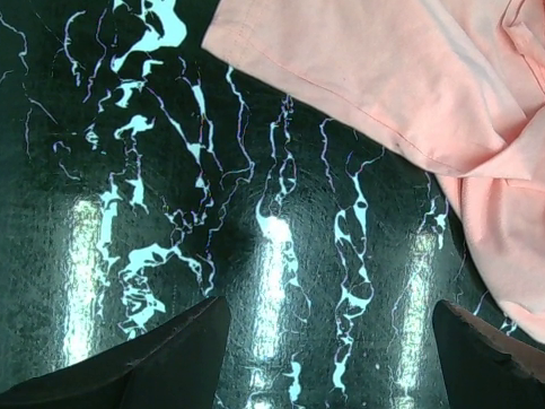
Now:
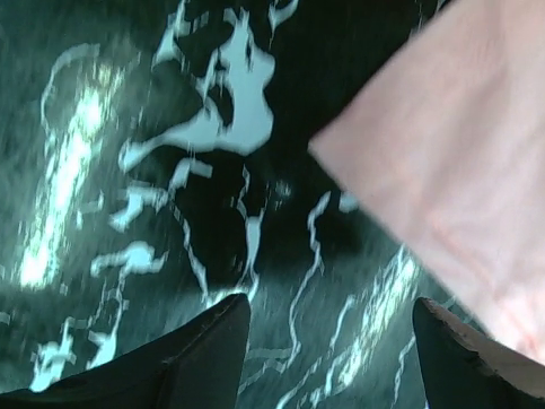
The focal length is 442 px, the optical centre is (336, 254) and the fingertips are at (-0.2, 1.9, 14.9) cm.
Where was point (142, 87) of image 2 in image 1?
[112, 26]
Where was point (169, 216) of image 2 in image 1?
[148, 93]
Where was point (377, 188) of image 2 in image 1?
[249, 59]
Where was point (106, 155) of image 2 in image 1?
[104, 67]
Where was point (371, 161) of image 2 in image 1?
[238, 43]
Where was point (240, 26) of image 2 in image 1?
out of view
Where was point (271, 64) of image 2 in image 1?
out of view
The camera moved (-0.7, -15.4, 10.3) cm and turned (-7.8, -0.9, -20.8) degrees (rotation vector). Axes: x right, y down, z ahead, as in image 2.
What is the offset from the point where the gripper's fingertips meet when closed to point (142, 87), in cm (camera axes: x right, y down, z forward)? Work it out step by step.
In image 1: (112, 26)
Lens distortion: small
With the camera's turn undone = (112, 26) rotated by (7.8, 0.9, 20.8) degrees = (214, -126)
Shift in y = -126 - 87 = -213 px
Pixels from centre = -126 - 254 = -380 px
Depth = (focal length * move down - pixels from centre * move ahead) / shift = (442 * (-15.4) - (-380) * 10.3) / (-213) = (-6806.8 - (-3914)) / (-213) = -2892.8 / (-213) = 13.6 cm
Right of the camera = (x - centre x) * depth / focal length = (142 - 336) * 13.6 / 442 = -6.0 cm
Down from the camera = (y - centre y) * depth / focal length = (87 - 254) * 13.6 / 442 = -5.1 cm
Offset = (right, down, depth) - fingertips = (-6.0, -5.1, 13.6) - (-0.2, 1.9, 14.9) = (-5.8, -7.0, -1.3) cm
If I closed now, would that point be between the fingertips? no
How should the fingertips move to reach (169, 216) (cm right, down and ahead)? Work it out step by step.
In image 1: (148, 93)
Lens distortion: small
With the camera's turn undone = (148, 93) rotated by (7.8, 0.9, 20.8) degrees = (228, -37)
Shift in y = -37 - 216 = -253 px
Pixels from centre = -37 - 254 = -291 px
Depth = (focal length * move down - pixels from centre * move ahead) / shift = (442 * (-15.4) - (-291) * 10.3) / (-253) = (-6806.8 - (-2997.3)) / (-253) = -3809.5 / (-253) = 15.1 cm
Right of the camera = (x - centre x) * depth / focal length = (169 - 336) * 15.1 / 442 = -5.7 cm
Down from the camera = (y - centre y) * depth / focal length = (216 - 254) * 15.1 / 442 = -1.3 cm
Offset = (right, down, depth) - fingertips = (-5.7, -1.3, 15.1) - (-0.2, 1.9, 14.9) = (-5.5, -3.2, 0.2) cm
If I closed now, would that point be between the fingertips? no
